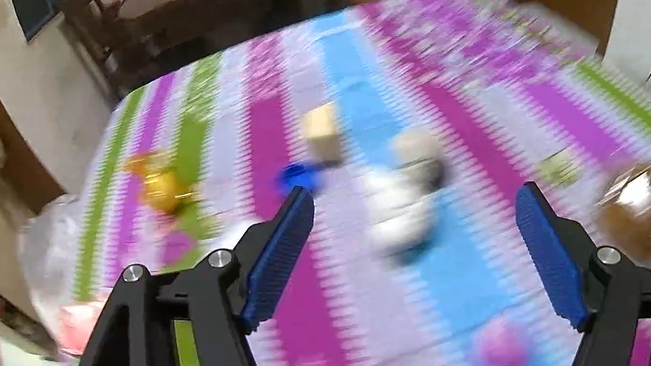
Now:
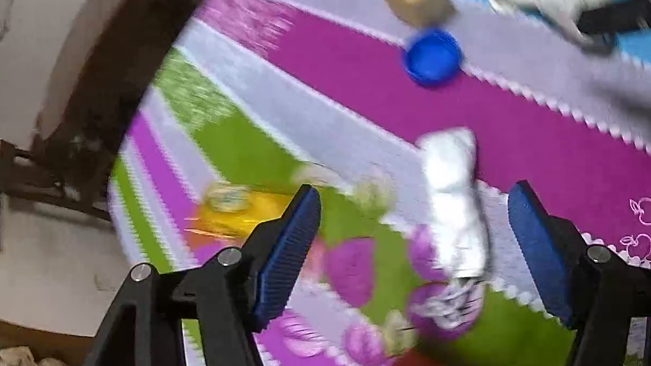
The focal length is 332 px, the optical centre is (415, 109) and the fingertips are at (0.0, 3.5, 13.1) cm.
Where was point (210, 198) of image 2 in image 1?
[151, 156]
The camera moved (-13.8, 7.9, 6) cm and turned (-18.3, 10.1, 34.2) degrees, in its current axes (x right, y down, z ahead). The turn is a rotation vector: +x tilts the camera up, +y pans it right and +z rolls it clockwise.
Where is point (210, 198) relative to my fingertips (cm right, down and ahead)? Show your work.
In image 1: (151, 156)
Lens distortion: too large to triangulate
Depth by eye ≈ 20.3 cm
Right of the camera ≈ -15.0 cm
Down from the camera ≈ 6.5 cm
From the fingertips = (right, down, depth) − fingertips = (-15.0, 6.5, 20.3) − (0.0, 3.5, 13.1) = (-15.0, 3.0, 7.2) cm
Between the fingers? no
